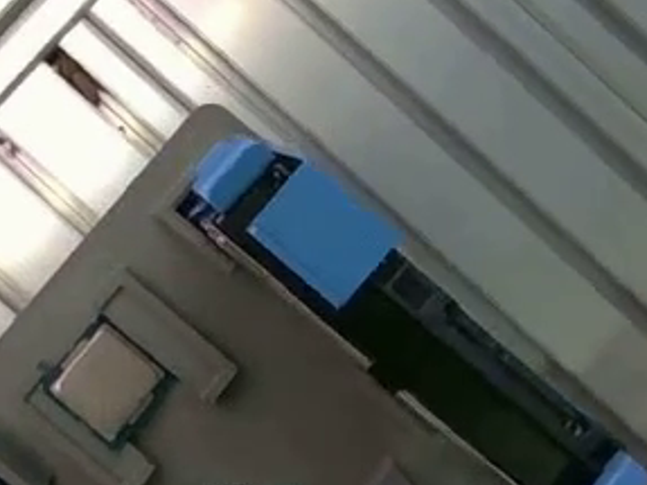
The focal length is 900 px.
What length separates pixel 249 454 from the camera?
0.341 metres

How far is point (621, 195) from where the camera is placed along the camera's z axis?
37.1 cm

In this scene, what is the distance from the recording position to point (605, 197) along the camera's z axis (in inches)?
14.56

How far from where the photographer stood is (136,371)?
0.327 meters

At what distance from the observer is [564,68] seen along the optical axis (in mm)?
367

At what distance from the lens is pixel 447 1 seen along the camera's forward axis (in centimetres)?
36.0

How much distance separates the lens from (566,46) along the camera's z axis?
1.206 feet

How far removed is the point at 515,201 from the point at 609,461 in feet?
0.577

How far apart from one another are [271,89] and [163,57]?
0.044 metres

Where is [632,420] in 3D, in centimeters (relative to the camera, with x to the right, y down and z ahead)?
(11.9, 6.9, 37.4)

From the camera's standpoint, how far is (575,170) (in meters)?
0.368

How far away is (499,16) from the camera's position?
0.362 m

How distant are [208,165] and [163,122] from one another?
0.157 m

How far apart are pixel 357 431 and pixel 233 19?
6.50 inches

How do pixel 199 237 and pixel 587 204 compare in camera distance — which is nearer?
pixel 199 237

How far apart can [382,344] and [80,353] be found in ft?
0.530

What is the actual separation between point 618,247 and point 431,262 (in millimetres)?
74

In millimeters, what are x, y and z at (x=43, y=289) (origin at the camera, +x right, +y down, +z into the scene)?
(-105, 18, 329)

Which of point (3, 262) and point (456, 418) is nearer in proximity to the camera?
point (456, 418)

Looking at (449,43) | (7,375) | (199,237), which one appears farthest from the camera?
(449,43)

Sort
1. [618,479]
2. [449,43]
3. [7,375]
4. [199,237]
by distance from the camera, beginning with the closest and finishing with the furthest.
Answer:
[618,479] < [199,237] < [7,375] < [449,43]

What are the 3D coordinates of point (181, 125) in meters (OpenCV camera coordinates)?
(-0.055, -0.045, 0.342)

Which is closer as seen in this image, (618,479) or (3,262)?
(618,479)
